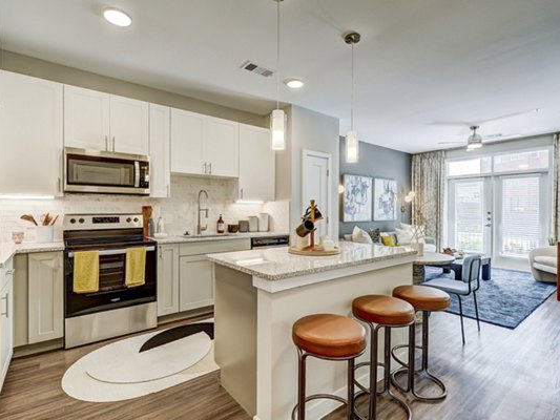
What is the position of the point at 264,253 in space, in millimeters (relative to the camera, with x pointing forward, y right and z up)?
(2209, -120, -329)

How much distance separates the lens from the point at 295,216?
4.25m

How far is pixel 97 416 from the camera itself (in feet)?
5.93

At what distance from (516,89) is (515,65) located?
2.49 ft

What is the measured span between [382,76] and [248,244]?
253 cm

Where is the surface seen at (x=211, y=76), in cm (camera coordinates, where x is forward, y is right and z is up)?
(331, -77, 151)

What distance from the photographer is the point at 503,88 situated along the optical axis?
3.58m

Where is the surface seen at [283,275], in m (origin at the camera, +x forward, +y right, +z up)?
(1.54, 0.02, -0.35)

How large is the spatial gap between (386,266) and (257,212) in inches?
106

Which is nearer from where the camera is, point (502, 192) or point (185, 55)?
point (185, 55)

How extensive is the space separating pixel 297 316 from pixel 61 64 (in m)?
3.45

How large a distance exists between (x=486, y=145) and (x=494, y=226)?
1806 mm

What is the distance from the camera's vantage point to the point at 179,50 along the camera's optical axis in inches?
110

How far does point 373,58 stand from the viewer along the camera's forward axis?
9.45ft

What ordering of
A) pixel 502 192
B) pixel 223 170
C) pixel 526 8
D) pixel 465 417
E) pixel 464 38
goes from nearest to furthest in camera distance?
pixel 465 417
pixel 526 8
pixel 464 38
pixel 223 170
pixel 502 192

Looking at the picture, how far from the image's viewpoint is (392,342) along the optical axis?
94.7 inches

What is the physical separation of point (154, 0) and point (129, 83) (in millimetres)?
1620

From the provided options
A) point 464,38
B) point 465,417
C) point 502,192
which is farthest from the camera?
point 502,192

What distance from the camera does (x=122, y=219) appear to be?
10.7 ft

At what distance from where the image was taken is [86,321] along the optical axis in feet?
8.96

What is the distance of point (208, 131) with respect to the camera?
3.80 m

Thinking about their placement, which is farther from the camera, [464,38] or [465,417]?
[464,38]

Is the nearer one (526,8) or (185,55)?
(526,8)
